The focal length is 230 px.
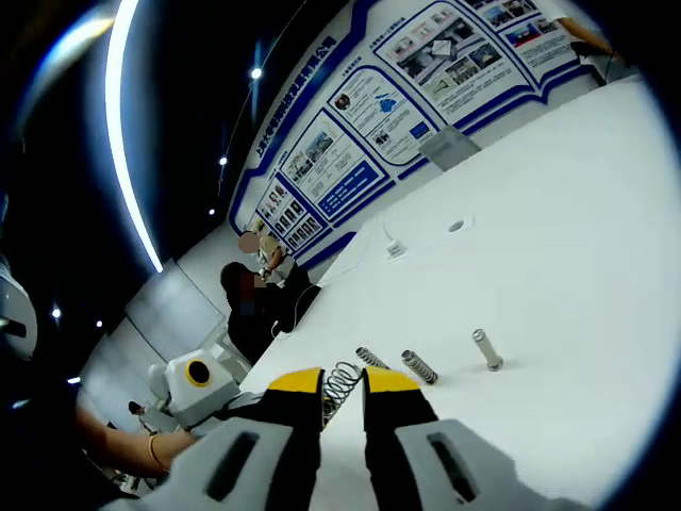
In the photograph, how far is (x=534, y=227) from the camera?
248 mm

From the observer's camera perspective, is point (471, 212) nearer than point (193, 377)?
No

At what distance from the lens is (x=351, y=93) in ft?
5.777

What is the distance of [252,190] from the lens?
3.472m

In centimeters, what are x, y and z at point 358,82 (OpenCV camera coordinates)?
(13.1, -175.7, 165.0)

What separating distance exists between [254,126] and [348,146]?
1.455 meters

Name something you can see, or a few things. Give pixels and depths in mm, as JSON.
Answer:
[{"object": "bare metal pin", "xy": [486, 349], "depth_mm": 157}]

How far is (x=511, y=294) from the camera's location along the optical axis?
216 mm

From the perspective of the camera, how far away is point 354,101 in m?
1.818

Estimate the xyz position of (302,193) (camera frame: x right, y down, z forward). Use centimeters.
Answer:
(-59.1, -99.2, 302.2)

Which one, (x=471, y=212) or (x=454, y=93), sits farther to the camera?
(x=454, y=93)

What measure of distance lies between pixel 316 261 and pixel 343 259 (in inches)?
119.96

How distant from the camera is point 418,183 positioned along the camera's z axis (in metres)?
2.177

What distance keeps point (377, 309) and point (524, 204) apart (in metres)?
0.361

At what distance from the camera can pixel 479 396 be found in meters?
0.156

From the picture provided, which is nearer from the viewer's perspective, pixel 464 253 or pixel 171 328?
pixel 464 253

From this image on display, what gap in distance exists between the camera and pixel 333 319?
0.564m

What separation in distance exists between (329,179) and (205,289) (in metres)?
3.440
